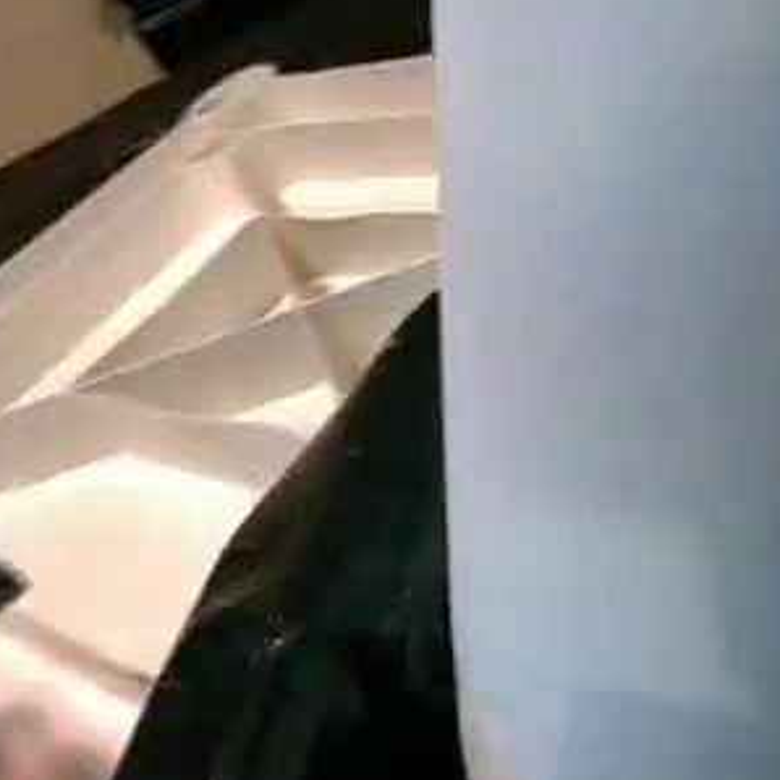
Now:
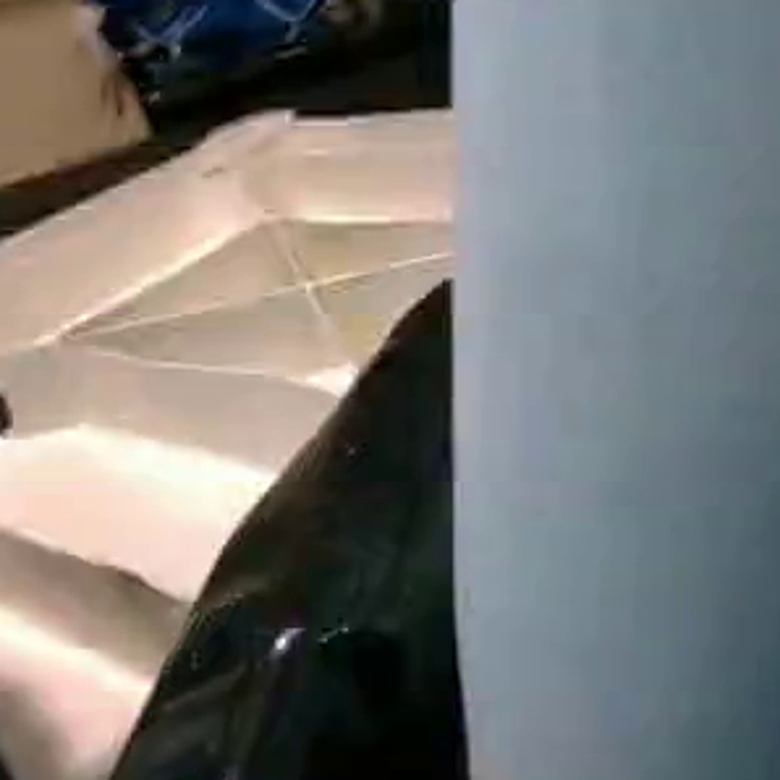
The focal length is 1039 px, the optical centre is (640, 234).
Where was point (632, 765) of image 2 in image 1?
out of view
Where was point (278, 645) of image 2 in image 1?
on the gripper
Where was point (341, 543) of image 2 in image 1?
on the gripper
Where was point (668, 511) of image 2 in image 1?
out of view
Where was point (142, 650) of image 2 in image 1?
hidden
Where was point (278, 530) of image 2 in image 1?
on the gripper
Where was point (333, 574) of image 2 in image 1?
on the gripper
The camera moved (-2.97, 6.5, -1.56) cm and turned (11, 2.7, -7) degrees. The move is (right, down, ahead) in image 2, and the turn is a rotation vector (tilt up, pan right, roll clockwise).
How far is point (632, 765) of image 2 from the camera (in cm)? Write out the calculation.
Match in image 1: out of view, so can't triangulate
Estimated depth: about 6.0 cm
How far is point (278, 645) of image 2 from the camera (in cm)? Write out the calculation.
Match in image 1: it moves with the camera, so can't triangulate
Estimated depth: about 6.0 cm
